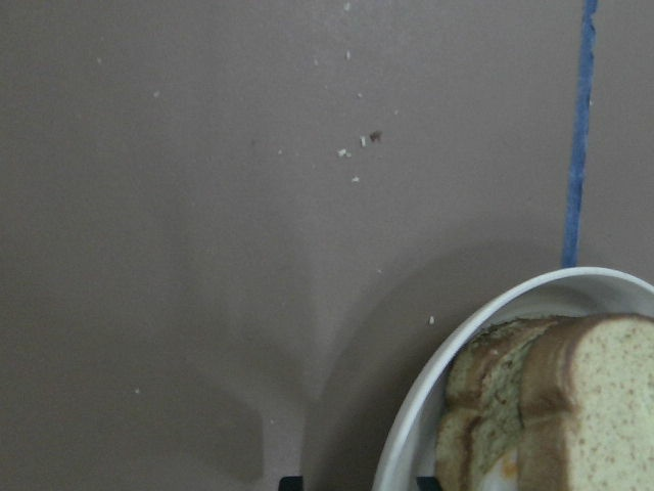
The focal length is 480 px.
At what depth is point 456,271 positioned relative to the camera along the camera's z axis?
0.666 ft

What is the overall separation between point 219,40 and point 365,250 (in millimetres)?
93

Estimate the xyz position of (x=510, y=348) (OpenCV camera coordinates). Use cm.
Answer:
(6.5, 3.6, 17.0)

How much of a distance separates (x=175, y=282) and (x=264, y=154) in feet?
0.179

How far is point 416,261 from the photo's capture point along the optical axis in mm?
195

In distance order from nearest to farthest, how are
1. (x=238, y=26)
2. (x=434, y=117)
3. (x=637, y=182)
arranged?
(x=238, y=26), (x=434, y=117), (x=637, y=182)

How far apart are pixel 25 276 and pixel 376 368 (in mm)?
125

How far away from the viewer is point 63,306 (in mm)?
145

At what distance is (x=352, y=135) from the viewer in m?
0.185

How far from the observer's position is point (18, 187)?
141 millimetres

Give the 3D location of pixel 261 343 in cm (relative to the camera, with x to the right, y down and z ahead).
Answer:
(-2.4, 3.4, 16.9)

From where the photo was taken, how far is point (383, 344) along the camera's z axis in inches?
7.42

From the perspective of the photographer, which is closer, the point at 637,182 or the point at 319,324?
the point at 319,324

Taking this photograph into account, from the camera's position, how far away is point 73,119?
148 millimetres

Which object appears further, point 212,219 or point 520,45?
point 520,45

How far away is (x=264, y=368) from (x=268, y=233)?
48mm

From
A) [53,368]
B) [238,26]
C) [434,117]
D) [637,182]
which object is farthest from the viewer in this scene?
[637,182]

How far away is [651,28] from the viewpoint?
259 millimetres

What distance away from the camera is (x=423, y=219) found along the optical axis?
0.197m

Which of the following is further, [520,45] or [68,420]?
[520,45]

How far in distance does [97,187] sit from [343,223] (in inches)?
3.39

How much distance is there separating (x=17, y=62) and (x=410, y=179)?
0.141 meters

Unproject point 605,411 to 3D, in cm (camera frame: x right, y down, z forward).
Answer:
(9.1, 5.4, 15.6)
